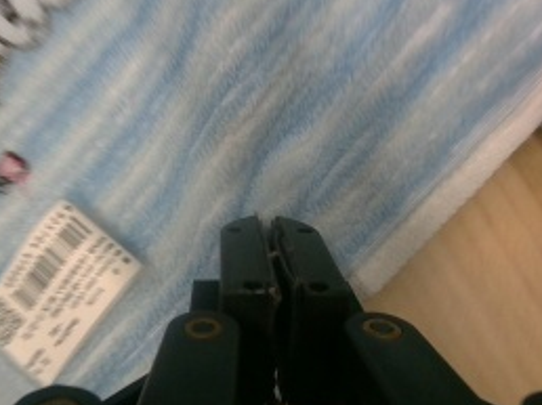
Quick question, how long is the white barcode label? Tell me briefly. Lengthwise, the white barcode label comes in at around 3.7 centimeters.
Grasp planning: width of the white barcode label? Tell me briefly. The true width of the white barcode label is 2.6 centimeters.
Could you estimate how far the white barcode label is from the camera? Tell me briefly. The distance from the camera to the white barcode label is 10.8 centimeters.
Camera distance of the towel? Tell me briefly. The camera is separated from the towel by 11.1 centimeters.
